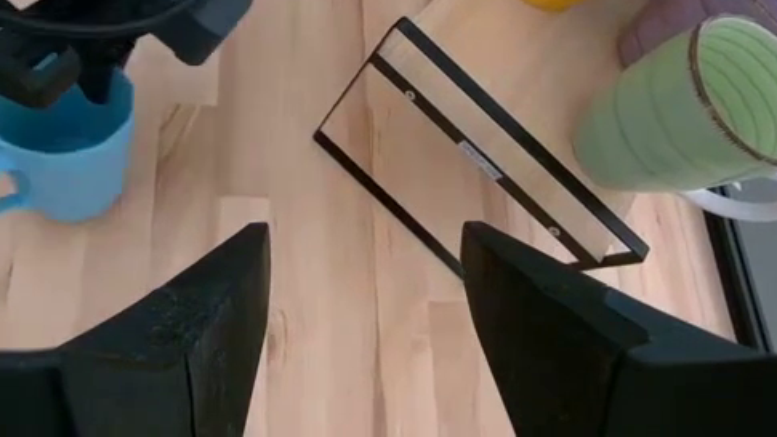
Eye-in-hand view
gripper to the blue coffee mug at column 55, row 157: go left or go right?
Left, as far as I can tell.
How much further along its pointing direction must the tool tip go to reach the level of the blue coffee mug at column 55, row 157?
Still 172 millimetres.
